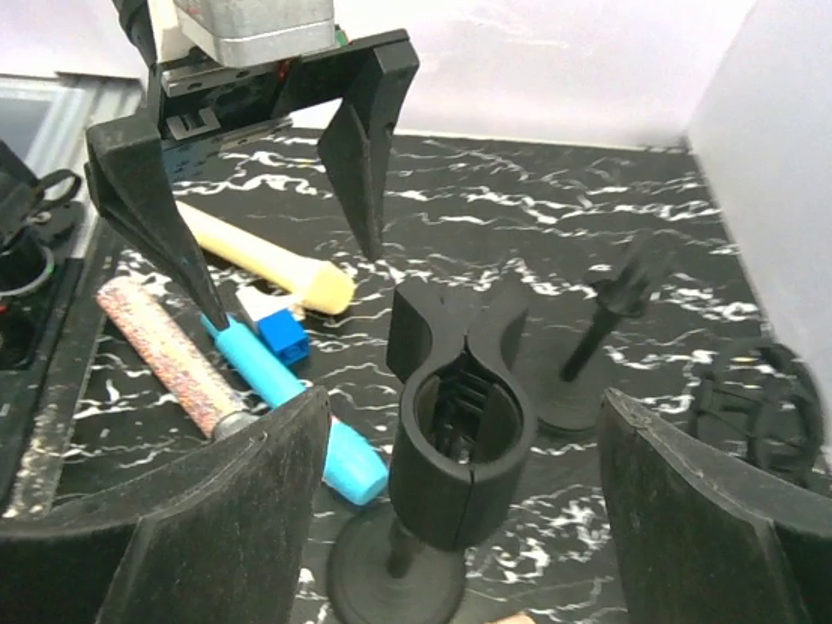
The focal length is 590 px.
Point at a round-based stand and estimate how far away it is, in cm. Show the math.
Pixel: (394, 611)
Endpoints: (333, 545), (447, 622)
Size in the image = √((447 − 333)² + (622 − 545)²) = 138 px
Physical size ≈ 10.6 cm
Depth = focal length × physical size / size in the image = 590 × 10.6 / 138 = 45.3 cm
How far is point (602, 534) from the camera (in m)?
0.51
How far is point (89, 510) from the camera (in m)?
0.07
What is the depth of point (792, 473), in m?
0.31
